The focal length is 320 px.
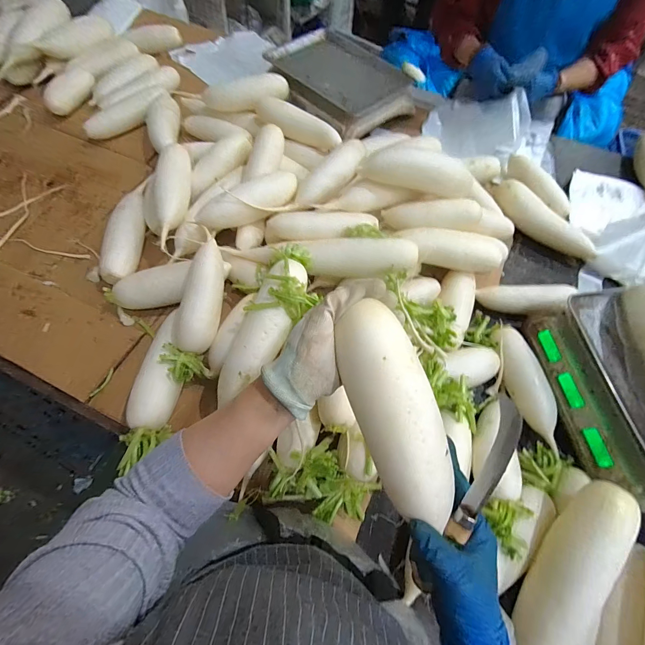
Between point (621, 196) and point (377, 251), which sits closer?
point (377, 251)

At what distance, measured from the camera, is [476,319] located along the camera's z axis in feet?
2.08

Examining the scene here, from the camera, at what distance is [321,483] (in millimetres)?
468

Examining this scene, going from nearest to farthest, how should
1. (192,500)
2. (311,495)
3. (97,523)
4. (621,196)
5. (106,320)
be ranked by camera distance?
(97,523) < (192,500) < (311,495) < (106,320) < (621,196)

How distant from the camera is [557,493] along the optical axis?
0.49 m

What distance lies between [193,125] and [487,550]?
96.1 centimetres

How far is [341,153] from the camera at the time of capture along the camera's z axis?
2.255 ft

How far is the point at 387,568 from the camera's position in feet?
1.51

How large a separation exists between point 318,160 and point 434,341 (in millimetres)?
496

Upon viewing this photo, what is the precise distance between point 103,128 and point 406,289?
907 millimetres

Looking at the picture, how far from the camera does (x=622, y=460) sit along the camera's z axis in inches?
19.09

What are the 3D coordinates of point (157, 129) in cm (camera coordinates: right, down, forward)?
(-40.5, -47.4, 78.8)

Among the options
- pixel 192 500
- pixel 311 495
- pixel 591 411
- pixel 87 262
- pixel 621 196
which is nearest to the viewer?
pixel 192 500

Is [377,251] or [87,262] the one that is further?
[87,262]

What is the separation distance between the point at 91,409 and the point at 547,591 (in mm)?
727

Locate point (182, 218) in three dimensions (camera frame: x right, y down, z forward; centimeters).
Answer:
(-27.8, -20.6, 63.6)

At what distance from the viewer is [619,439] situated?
493 mm

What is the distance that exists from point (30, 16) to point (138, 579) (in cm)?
136.6

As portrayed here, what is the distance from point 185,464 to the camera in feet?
1.00

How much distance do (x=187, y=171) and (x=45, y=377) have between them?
1.558 ft

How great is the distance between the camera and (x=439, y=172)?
0.59 m

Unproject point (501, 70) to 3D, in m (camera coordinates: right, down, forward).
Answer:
(0.460, -0.647, 0.838)

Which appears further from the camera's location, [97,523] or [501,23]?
[501,23]
